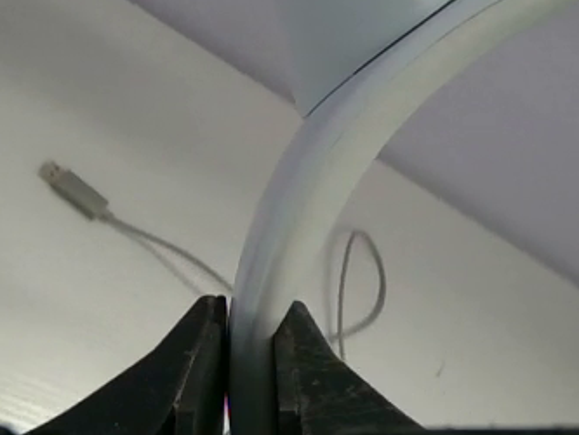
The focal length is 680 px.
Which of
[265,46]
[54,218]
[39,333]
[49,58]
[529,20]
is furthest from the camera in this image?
[265,46]

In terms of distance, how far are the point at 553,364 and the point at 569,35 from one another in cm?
34.9

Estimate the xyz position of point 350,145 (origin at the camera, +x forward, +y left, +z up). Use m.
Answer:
(0.115, -0.010, 0.012)

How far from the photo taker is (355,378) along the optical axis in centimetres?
9.7

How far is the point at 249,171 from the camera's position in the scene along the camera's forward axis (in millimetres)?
563

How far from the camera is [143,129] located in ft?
1.691

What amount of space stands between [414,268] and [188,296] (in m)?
0.248

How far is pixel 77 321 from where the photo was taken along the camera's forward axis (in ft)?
1.387

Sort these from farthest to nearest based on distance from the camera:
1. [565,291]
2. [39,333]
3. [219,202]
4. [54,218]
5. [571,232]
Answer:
[565,291]
[571,232]
[219,202]
[54,218]
[39,333]

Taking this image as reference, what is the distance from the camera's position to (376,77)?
113 millimetres

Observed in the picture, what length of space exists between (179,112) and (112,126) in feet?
0.209

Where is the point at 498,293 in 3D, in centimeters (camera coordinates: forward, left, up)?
(70.3, -21.5, -7.8)

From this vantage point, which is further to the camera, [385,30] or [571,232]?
[571,232]

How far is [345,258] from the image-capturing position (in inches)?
23.21

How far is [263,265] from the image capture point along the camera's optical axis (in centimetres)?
11.9

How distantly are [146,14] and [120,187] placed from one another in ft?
0.555

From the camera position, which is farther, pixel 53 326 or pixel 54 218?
pixel 54 218

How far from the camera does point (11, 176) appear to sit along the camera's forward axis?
43.5 cm

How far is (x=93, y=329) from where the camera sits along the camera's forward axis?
42.7cm

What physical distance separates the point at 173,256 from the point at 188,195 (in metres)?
0.054

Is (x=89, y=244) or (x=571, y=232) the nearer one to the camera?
(x=89, y=244)

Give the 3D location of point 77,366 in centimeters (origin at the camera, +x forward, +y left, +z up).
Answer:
(41.1, 13.0, -9.1)

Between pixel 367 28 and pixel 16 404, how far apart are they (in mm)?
344
